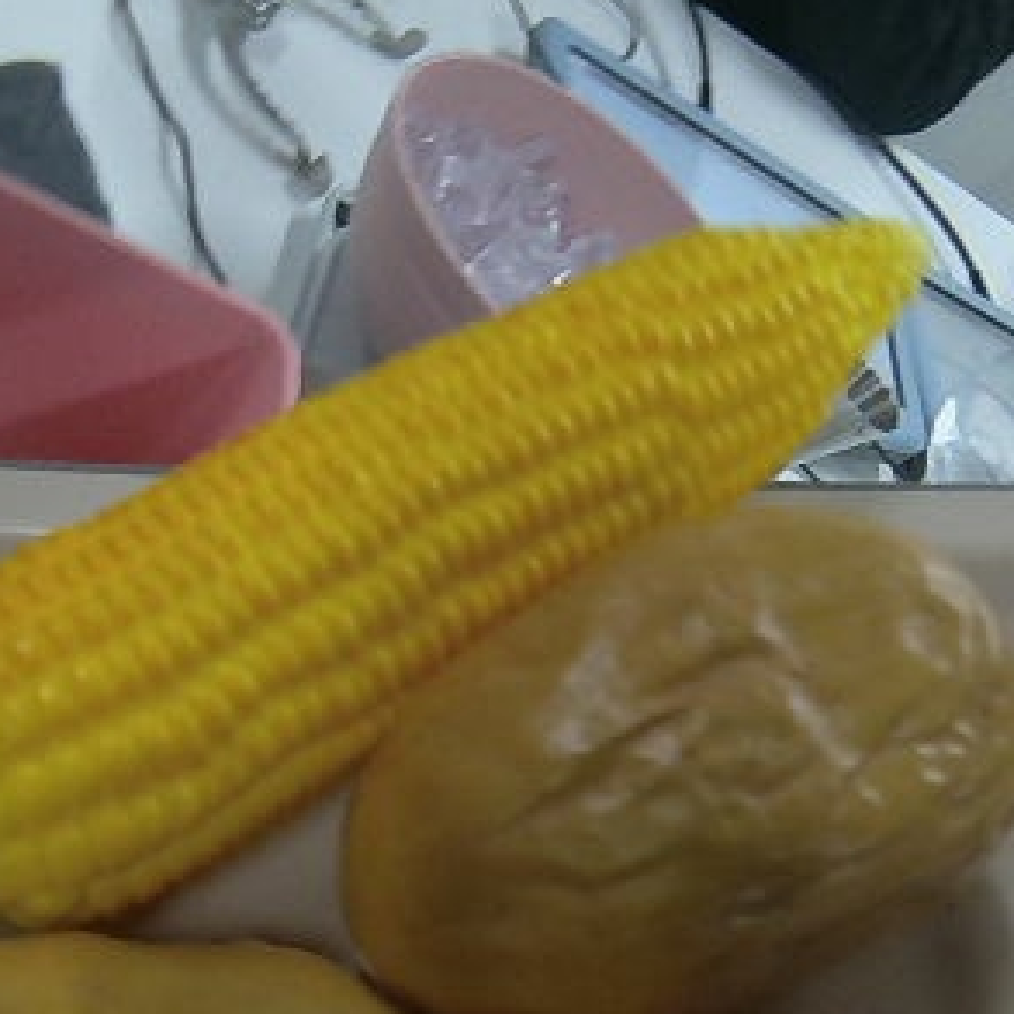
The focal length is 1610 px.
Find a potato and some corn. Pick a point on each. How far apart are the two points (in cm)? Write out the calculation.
Potato: at (738, 745), depth ~ 17.1 cm
Corn: at (178, 666), depth ~ 17.3 cm
Offset in the image plane ~ 6.0 cm
Depth offset = 17.3 - 17.1 = 0.2 cm
Straight-line distance = sqrt(offset in the image plane**2 + depth offset**2) = sqrt(6.0**2 + 0.2**2) = 6.0 cm
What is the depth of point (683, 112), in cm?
93.5
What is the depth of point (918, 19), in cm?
111.0
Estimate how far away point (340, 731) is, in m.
0.18
